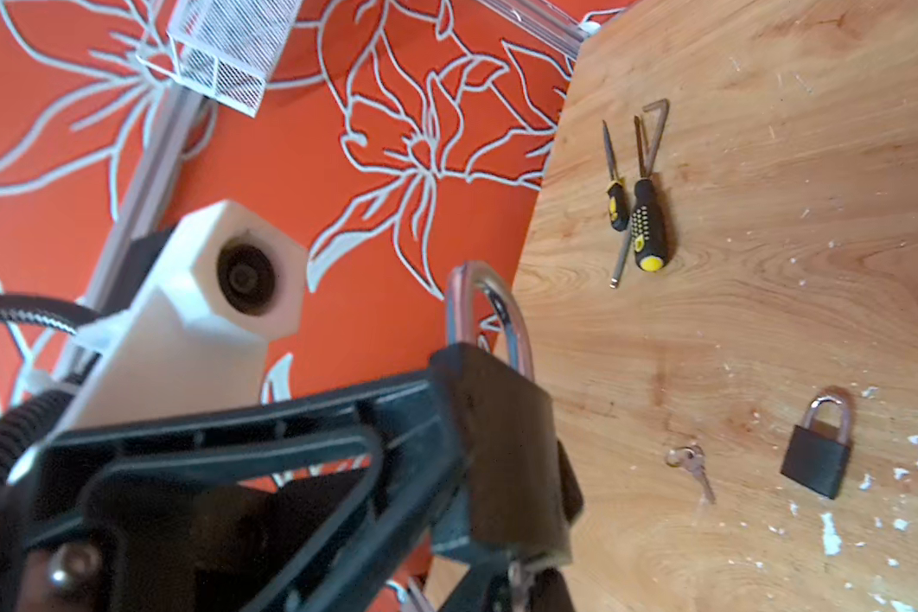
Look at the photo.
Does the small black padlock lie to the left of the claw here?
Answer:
no
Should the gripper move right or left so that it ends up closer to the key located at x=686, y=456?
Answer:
right
